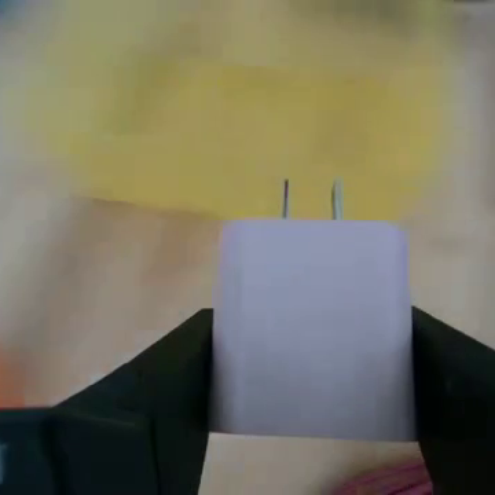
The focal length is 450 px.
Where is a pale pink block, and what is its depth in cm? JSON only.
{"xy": [311, 323], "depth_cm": 8.9}
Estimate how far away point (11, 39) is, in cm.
30.1
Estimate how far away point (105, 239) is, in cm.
23.5
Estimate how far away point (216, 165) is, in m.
0.251
